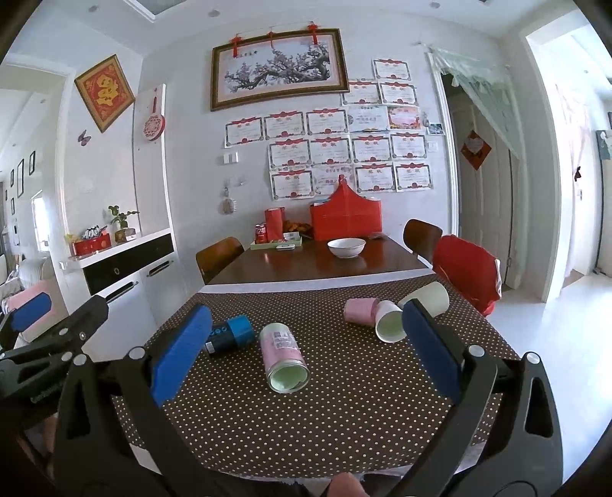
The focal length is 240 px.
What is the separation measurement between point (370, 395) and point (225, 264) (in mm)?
1052

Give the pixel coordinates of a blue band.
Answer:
[230,333]

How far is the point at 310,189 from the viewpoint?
1.55 metres

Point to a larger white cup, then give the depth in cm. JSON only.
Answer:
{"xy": [430, 297], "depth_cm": 46.2}

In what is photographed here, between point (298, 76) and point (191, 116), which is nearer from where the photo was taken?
point (298, 76)

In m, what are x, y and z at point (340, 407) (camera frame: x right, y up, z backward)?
(0.051, -0.265, -0.291)

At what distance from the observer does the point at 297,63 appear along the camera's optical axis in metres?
1.35

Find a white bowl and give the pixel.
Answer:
(346, 247)

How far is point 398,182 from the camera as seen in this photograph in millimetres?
1507

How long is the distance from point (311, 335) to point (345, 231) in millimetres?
940

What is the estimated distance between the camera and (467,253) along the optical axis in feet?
2.36

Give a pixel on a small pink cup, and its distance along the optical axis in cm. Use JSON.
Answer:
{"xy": [360, 311], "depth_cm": 49.4}

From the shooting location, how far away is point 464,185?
85.69 inches

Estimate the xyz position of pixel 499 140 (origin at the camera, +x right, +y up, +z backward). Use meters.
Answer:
(1.852, 0.924, -1.558)

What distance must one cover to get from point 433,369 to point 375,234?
1314mm

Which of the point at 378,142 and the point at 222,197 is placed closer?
the point at 378,142

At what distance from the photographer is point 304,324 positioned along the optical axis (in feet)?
1.80

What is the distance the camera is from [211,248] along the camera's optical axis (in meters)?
1.17

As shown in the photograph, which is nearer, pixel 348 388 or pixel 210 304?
pixel 348 388

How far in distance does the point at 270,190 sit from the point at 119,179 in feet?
4.10

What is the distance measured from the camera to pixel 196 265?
1.71 metres

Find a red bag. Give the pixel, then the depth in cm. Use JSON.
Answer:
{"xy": [346, 216], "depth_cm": 136.4}
